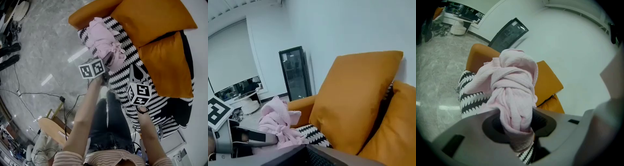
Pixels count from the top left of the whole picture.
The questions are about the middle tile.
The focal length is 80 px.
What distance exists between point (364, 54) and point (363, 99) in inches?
9.73

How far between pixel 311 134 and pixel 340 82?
0.340 meters

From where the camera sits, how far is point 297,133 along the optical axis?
201 mm

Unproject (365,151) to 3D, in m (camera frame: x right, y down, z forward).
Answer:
(0.203, 0.235, 0.201)

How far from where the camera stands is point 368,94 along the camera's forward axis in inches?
10.04

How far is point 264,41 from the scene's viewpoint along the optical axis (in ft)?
6.477

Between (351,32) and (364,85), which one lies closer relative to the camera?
(364,85)

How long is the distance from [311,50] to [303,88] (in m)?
0.617

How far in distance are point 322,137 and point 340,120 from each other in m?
0.192

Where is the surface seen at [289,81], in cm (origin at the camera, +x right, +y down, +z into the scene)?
(-38.8, -3.6, 141.1)

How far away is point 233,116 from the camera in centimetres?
139.0

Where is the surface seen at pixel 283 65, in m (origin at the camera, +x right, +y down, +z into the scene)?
(-0.478, -0.302, 1.355)

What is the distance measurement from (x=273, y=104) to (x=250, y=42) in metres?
2.538

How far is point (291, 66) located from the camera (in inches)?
52.81

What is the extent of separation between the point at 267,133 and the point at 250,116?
1.932m

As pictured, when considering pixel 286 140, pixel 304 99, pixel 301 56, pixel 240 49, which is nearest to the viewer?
pixel 286 140

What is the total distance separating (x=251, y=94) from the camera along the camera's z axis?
1.523 metres

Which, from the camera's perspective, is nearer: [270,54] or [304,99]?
[304,99]

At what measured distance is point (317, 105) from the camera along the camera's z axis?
0.429 metres

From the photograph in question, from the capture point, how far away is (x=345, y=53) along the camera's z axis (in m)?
0.622

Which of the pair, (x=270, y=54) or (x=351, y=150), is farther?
(x=270, y=54)

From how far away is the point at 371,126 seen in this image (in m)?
0.228

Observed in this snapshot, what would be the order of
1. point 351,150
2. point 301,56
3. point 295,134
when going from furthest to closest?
point 301,56 > point 351,150 > point 295,134
